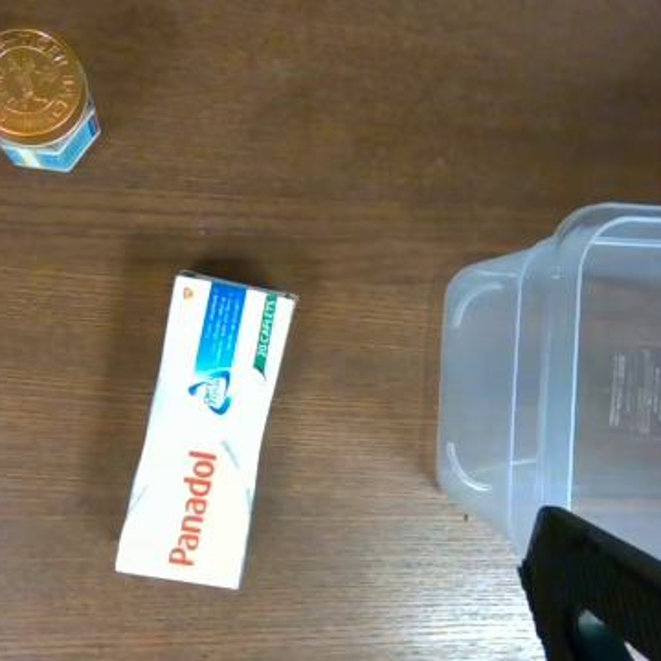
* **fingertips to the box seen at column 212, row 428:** 140 millimeters
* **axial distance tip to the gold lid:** 151 millimeters
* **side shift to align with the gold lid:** 74 millimeters left
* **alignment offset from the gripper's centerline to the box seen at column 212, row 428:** 13 millimeters left; 65 millimeters down
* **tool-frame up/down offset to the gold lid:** 55 millimeters up
